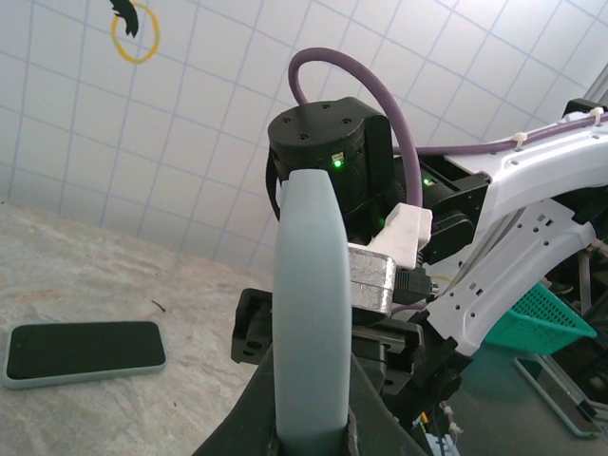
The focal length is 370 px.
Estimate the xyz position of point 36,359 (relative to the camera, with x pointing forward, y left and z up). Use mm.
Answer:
(359, 260, -126)

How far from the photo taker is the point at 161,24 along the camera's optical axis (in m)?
0.541

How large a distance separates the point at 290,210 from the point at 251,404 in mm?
34

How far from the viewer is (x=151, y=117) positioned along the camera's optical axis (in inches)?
23.55

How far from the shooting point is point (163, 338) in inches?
18.09

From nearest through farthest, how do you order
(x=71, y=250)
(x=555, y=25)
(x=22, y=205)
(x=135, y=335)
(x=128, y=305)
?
(x=135, y=335) → (x=128, y=305) → (x=71, y=250) → (x=22, y=205) → (x=555, y=25)

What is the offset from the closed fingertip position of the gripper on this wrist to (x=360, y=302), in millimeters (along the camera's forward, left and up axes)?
(40, -20, 6)

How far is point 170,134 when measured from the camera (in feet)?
2.016

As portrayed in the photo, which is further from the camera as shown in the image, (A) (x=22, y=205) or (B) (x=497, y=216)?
(A) (x=22, y=205)

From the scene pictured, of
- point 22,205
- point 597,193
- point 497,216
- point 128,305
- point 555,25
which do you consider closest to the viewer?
point 497,216

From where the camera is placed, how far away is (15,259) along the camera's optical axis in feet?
1.541

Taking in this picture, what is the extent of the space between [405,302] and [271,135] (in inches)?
4.89

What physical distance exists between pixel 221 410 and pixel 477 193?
1.120 ft

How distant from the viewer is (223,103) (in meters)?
0.602

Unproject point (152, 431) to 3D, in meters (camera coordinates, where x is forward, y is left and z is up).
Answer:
(0.357, 0.146, -0.195)

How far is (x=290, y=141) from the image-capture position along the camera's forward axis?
20.7 cm

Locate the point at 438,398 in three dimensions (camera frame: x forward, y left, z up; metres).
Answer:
(0.441, -0.162, -0.201)

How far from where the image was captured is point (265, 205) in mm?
696

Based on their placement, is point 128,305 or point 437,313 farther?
point 128,305

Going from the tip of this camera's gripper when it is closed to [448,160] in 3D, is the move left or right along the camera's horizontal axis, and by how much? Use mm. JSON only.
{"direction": "right", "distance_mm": 117}

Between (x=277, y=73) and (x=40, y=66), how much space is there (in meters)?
0.352

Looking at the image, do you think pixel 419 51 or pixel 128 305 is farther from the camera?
pixel 419 51

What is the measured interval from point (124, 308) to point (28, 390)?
144 millimetres

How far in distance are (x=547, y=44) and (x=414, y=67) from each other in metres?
0.235

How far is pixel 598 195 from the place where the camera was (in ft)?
1.226

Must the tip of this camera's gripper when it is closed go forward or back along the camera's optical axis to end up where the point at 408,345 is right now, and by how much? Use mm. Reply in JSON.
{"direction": "forward", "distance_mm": 104}

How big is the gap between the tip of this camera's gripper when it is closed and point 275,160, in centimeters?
14.6
